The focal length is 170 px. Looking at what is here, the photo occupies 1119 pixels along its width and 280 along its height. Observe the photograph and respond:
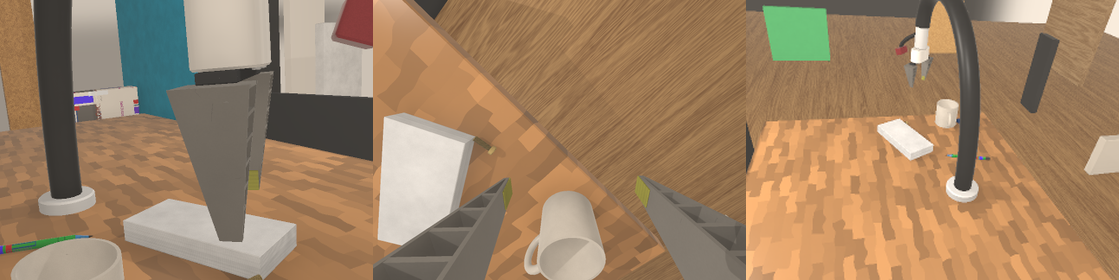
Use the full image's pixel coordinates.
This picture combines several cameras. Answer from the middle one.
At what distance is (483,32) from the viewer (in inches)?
29.29

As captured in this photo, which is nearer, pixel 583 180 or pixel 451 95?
pixel 451 95

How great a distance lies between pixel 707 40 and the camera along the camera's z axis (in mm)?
765

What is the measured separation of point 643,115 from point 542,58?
568 mm

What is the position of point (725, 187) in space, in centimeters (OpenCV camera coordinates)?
(98.8, 27.9, 101.9)

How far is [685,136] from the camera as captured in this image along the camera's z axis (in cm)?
91.3

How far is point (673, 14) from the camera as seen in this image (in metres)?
0.731

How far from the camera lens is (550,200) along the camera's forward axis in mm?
253

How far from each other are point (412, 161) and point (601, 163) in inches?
33.87

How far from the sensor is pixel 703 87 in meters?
0.831

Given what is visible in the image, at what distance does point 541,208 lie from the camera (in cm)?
26.7

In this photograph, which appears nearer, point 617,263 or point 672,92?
point 617,263

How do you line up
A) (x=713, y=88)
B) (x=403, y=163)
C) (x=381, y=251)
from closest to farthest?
(x=403, y=163)
(x=381, y=251)
(x=713, y=88)

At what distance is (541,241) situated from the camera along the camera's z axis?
0.652 feet

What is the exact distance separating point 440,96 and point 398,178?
11.6 cm

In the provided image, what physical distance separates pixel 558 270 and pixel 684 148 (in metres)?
0.993

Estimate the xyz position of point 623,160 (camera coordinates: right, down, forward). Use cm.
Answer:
(35.8, 11.5, 95.4)

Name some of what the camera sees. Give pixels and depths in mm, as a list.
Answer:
- mug (567, 253): 244 mm
- box (419, 175): 214 mm
- bolt (485, 145): 223 mm
